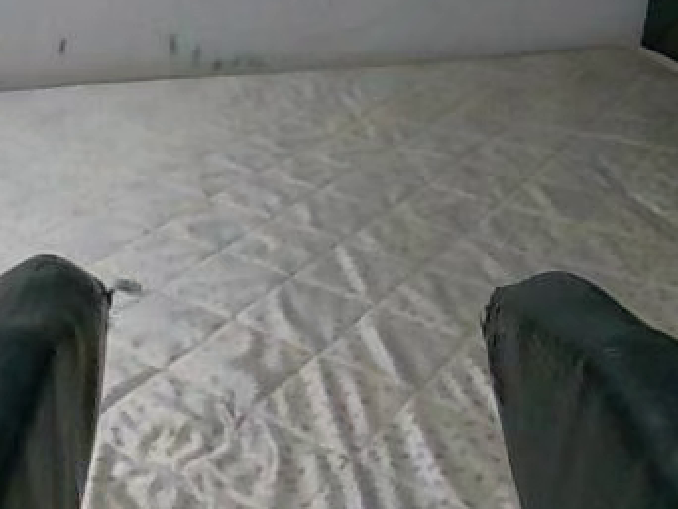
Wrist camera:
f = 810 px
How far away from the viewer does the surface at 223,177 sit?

1.014 meters.

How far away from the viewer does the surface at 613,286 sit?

0.833 meters.

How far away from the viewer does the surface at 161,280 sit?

0.806 meters.

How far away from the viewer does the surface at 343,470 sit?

0.597 meters.

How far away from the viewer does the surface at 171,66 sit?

1.351 meters.

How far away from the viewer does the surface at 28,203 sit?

0.944 meters.

